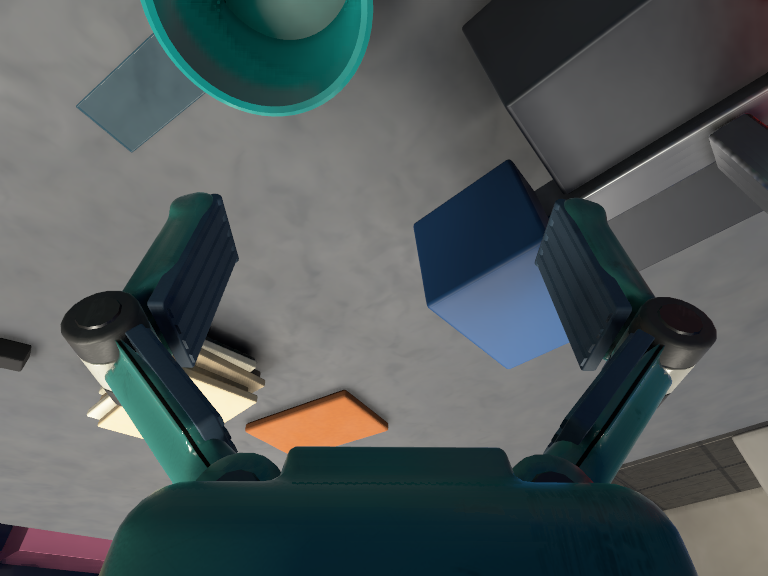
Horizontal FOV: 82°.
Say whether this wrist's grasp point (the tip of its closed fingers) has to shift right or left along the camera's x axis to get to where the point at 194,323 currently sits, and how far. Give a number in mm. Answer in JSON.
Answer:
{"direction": "left", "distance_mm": 49}

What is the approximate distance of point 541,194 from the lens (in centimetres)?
20.2

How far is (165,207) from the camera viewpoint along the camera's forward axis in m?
0.291

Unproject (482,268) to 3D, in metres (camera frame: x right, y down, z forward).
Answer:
(0.038, -0.008, 0.170)

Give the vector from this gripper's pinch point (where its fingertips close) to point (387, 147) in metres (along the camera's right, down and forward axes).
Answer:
(0.001, -0.068, 0.134)

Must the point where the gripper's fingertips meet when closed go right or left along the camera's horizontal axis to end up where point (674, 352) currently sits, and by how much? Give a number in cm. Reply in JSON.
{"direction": "right", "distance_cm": 5.8}

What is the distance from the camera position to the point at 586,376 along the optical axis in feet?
1.602

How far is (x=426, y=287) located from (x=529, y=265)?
1.69 inches

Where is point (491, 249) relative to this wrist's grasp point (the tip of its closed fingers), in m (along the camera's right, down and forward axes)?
(0.041, 0.003, 0.037)

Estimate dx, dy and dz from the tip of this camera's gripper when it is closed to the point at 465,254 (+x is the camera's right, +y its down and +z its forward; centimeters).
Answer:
(3.2, 0.5, 4.5)

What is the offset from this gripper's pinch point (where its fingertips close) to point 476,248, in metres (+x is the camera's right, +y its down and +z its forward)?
(0.036, 0.002, 0.043)

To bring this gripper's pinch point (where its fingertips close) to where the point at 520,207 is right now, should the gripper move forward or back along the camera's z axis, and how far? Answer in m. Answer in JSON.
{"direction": "forward", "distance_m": 0.038}

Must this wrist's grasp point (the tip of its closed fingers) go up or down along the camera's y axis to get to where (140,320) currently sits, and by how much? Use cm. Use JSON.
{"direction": "down", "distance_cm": 2.5}

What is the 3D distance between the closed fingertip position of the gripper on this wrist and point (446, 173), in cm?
16.5

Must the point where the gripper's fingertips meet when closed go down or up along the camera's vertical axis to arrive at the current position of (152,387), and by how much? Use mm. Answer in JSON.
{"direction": "down", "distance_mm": 36}

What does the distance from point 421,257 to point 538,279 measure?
0.052 metres

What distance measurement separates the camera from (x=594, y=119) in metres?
0.167

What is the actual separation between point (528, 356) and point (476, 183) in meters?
0.086

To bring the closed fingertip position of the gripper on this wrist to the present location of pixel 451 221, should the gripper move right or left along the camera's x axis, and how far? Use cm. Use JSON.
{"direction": "right", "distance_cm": 2.9}

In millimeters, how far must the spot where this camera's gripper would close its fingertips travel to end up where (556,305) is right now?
54
